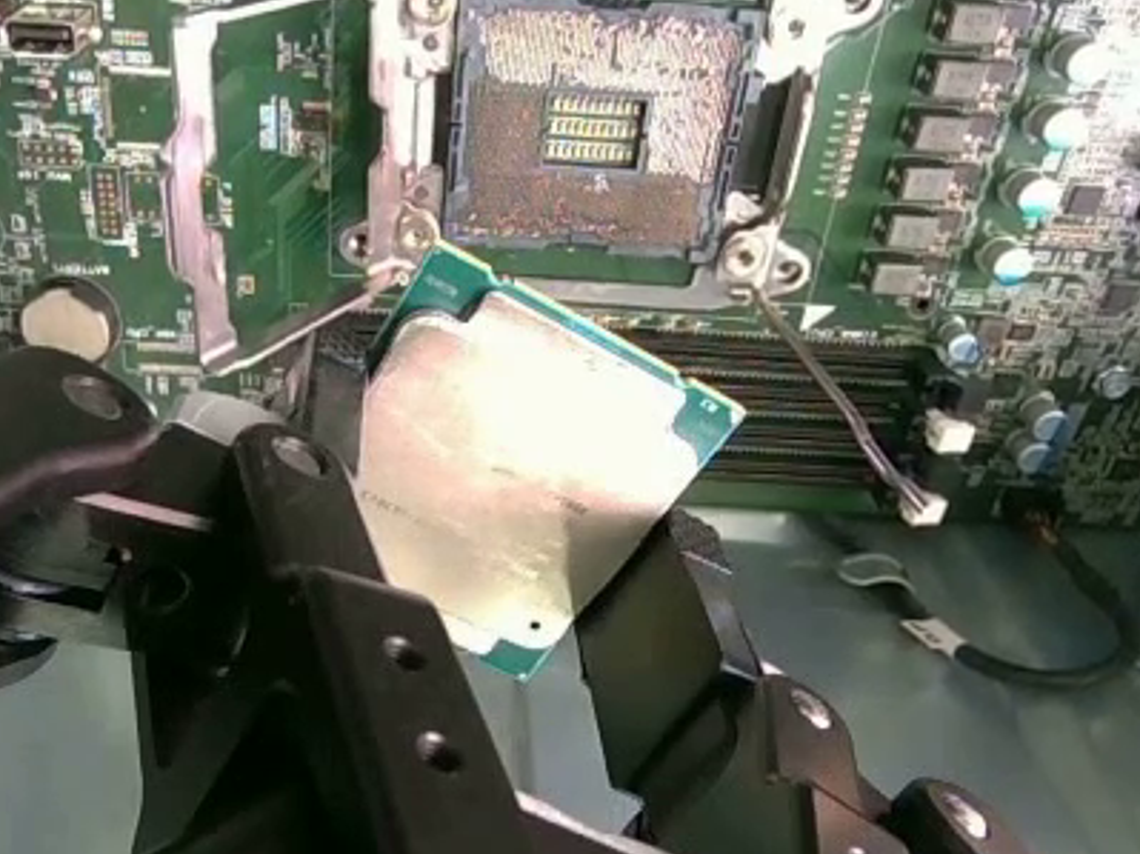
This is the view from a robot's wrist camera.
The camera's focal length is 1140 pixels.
Turned upside down by a half turn, would the image show the motherboard at (x=972, y=115) in its right half? Return JSON.
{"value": "no"}
To reach the motherboard at (x=972, y=115) from the image centre, should the gripper move towards or away from the image's right edge? Return JSON.
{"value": "towards"}
